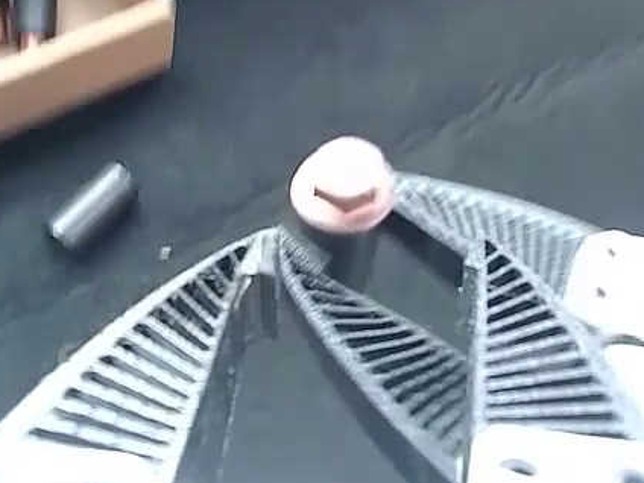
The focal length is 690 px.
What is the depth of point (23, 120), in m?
0.274
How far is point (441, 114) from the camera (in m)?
0.359
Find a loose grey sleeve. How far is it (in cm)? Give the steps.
Position in the image: (91, 207)
Edge pixels: (58, 242), (131, 175)
Size in pixels = sqrt((131 - 58)^2 + (242 - 175)^2) = 99 px
True size ≈ 3.8 cm
Distance = focal length * true size / size in pixels = 690 * 3.8 / 99 = 26.5 cm
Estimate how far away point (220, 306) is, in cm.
11.4
